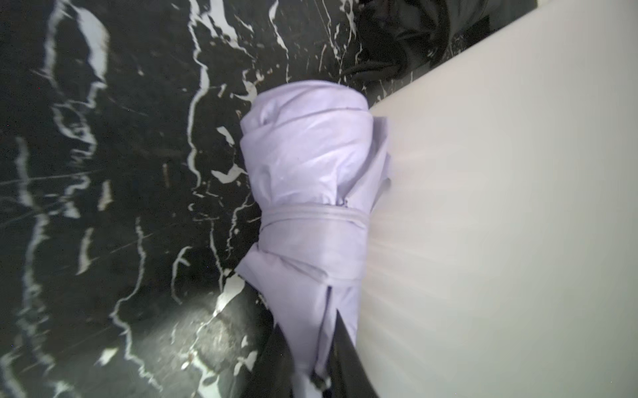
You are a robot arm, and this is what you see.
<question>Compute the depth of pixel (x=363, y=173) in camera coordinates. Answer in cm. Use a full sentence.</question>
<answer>From the lens, pixel (x=363, y=173) is about 10.2 centimeters away.</answer>
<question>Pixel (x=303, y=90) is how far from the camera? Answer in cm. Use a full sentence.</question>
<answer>Pixel (x=303, y=90) has a depth from the camera of 9.7 centimeters.</answer>
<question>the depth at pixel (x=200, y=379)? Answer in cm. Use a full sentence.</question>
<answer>The distance between the lens and pixel (x=200, y=379) is 11.8 centimeters.</answer>
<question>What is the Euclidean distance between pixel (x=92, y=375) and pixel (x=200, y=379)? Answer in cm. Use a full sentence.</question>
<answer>Pixel (x=92, y=375) and pixel (x=200, y=379) sit about 4.6 centimeters from each other.</answer>
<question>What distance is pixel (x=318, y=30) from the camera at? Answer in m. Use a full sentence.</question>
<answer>The camera sees pixel (x=318, y=30) at a depth of 0.153 meters.</answer>
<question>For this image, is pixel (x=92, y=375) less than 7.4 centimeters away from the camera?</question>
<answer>no</answer>
